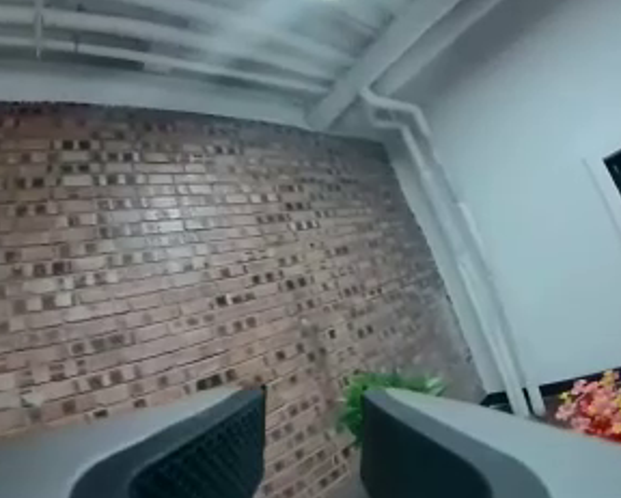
Between the spot at pixel 557,139 and the spot at pixel 359,154, the nearer to the camera turns out to be the spot at pixel 557,139.
The estimated depth of the spot at pixel 348,162 from the camera is eight feet.
Between the spot at pixel 359,154 and the spot at pixel 225,205, the distance is four feet.
With the spot at pixel 277,29 set to zero depth, the spot at pixel 540,296 sits at one foot.
The 3D distance between the spot at pixel 557,139 and the spot at pixel 169,93 comes to eight feet.
